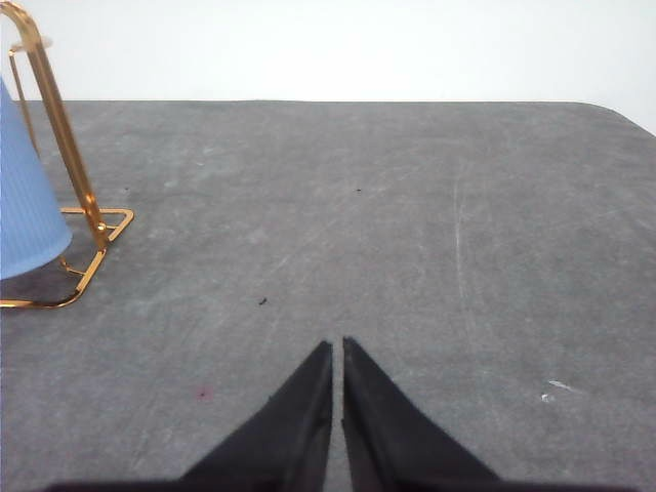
Q1. Pick the farther one: pixel x=608, y=355 or pixel x=504, y=96.
A1. Pixel x=504, y=96.

Q2. Looking at this photo, what's the depth of pixel x=312, y=100?
A2. 686 millimetres.

Q3. What's the camera's distance to pixel x=202, y=52?
A3. 651 millimetres.

Q4. Camera distance of pixel x=262, y=403?
A4. 245 millimetres.

Q5. Tell me which of pixel x=394, y=246 and pixel x=316, y=474 sits nearer to the lens.
A5. Pixel x=316, y=474.

Q6. How much is the distance from pixel x=608, y=355 to pixel x=394, y=246?
A6. 161 millimetres.

